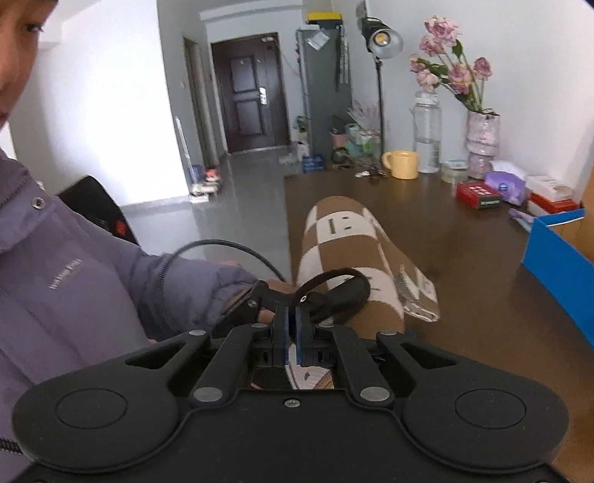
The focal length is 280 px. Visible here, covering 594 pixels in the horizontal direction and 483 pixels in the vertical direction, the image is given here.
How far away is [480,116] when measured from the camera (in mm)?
736

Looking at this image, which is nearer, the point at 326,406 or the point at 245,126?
the point at 326,406

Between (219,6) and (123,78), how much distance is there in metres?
2.075

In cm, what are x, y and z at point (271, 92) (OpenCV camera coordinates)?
(-38.4, -226.6, 387.1)

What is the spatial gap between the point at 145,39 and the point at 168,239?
2233 mm

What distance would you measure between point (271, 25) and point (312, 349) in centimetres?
460.8

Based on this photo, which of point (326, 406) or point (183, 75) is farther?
point (183, 75)

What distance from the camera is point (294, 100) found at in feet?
12.460

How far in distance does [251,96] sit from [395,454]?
14.924 feet

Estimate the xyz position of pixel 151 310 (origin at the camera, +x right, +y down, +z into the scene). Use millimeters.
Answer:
(-207, 99, 358)

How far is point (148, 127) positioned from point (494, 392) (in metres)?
3.333

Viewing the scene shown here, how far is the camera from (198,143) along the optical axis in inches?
131.16

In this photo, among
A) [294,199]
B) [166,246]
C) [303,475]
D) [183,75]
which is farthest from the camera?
[183,75]

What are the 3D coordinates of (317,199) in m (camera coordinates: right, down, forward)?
(0.065, -0.132, 0.875)

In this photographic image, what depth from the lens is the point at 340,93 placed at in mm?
2698

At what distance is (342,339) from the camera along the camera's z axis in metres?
0.084

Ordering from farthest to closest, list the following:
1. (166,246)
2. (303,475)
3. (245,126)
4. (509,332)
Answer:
(245,126)
(166,246)
(509,332)
(303,475)

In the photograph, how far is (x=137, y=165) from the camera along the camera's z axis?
279.8 centimetres

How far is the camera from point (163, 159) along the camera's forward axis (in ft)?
9.247

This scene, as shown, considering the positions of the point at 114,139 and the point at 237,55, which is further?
the point at 237,55

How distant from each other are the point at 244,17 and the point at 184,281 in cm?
454.7

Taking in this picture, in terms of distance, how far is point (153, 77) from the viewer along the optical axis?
2376 mm

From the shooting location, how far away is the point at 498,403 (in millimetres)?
43
